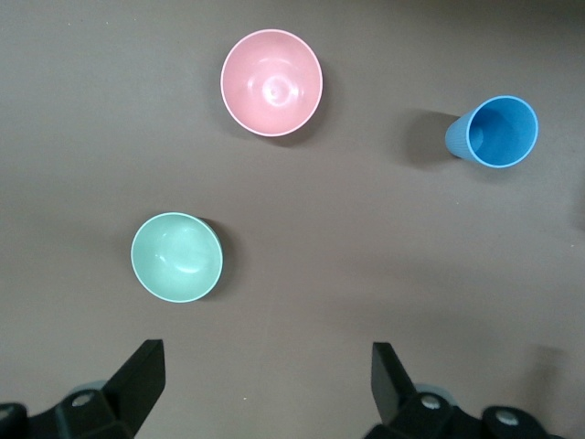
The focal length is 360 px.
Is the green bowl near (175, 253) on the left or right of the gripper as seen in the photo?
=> left
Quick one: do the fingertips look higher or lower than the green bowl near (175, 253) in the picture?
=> lower
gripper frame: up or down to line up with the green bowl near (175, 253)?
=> down
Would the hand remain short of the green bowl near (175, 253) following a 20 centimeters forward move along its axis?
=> yep
